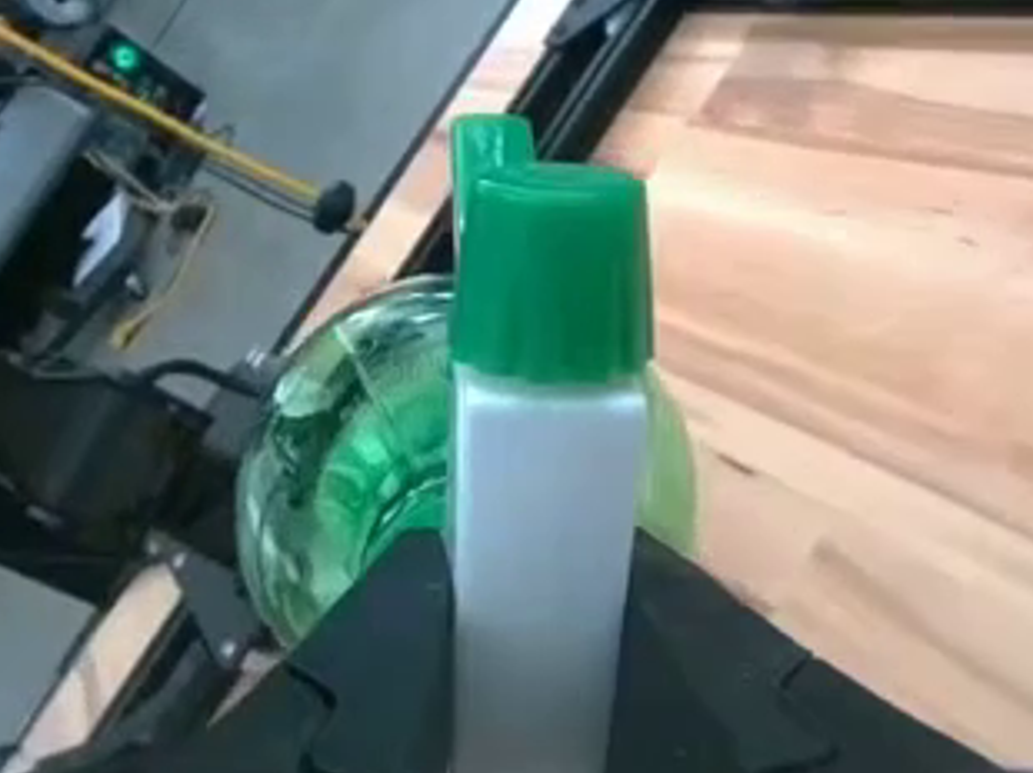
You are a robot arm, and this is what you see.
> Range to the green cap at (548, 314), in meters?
0.081
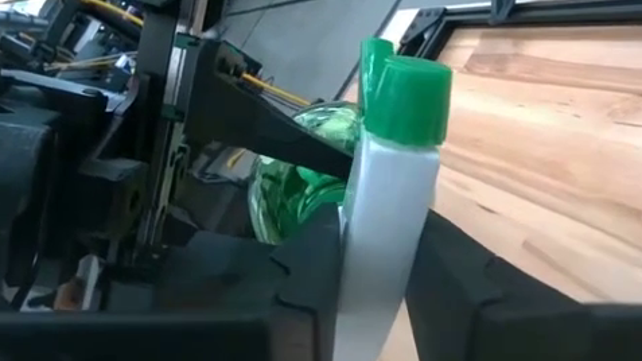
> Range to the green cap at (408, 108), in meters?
0.080
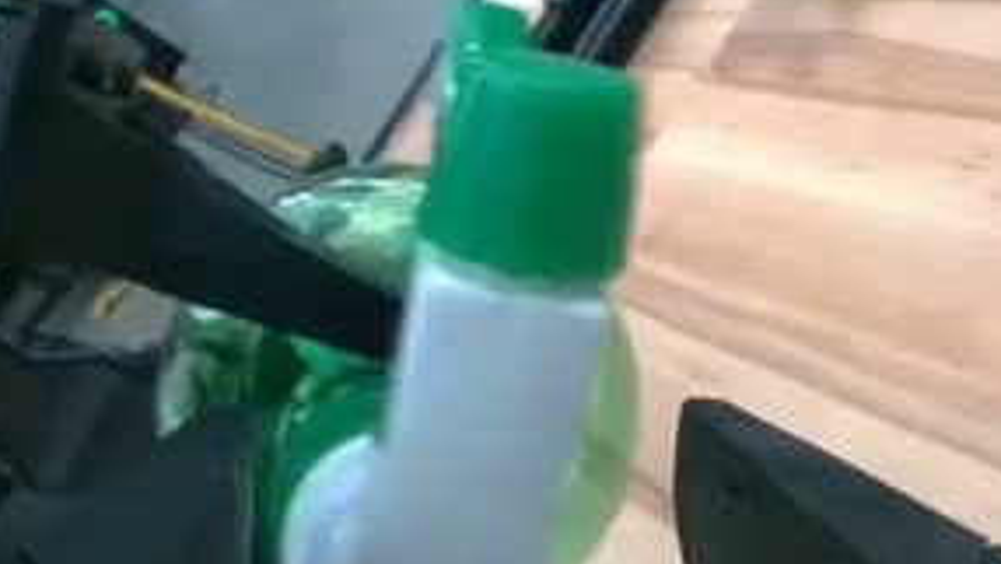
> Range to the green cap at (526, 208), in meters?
0.081
